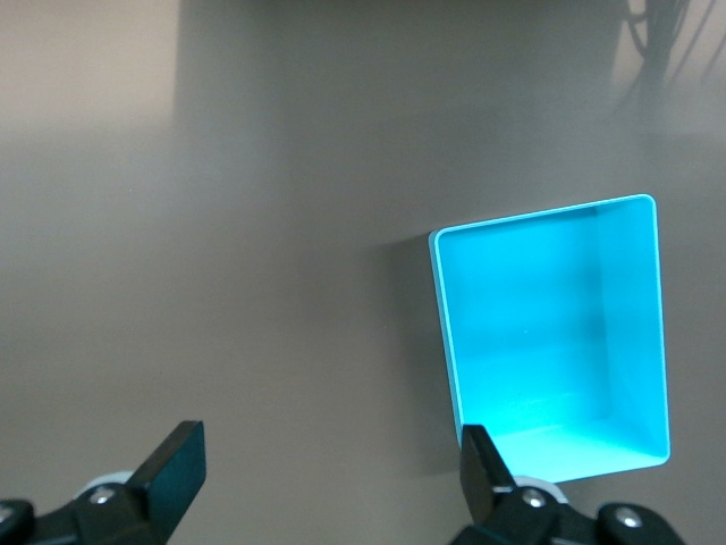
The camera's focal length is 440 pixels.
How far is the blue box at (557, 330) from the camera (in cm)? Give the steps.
Real span ≈ 31.4 cm
Edge pixels: (540, 212), (579, 479)
Span in the image = √((579 − 540)² + (479 − 212)²) = 270 px
Depth = focal length × real span ÷ span in the image = 440 × 31.4 ÷ 270 = 51.2 cm
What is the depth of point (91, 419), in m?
0.561
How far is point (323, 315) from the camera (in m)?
0.551
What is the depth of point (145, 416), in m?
0.562
